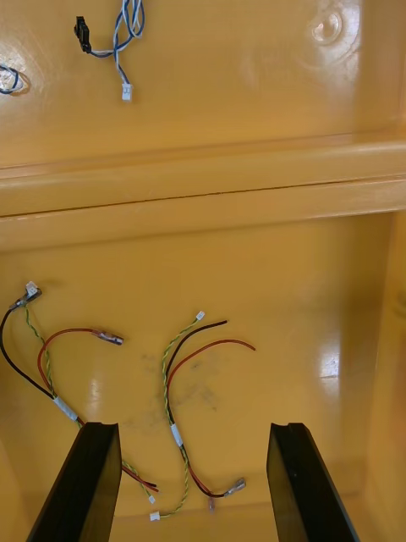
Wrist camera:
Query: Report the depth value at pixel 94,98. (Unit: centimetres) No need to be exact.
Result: Roughly 18 centimetres.
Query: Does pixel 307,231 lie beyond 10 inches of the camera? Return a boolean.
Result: False
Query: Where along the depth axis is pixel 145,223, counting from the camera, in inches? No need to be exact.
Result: Roughly 6 inches from the viewpoint.
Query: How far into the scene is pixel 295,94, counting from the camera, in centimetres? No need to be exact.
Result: 19 centimetres from the camera.
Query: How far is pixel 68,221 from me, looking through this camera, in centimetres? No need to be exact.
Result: 14 centimetres.
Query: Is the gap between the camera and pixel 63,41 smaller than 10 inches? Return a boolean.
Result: True
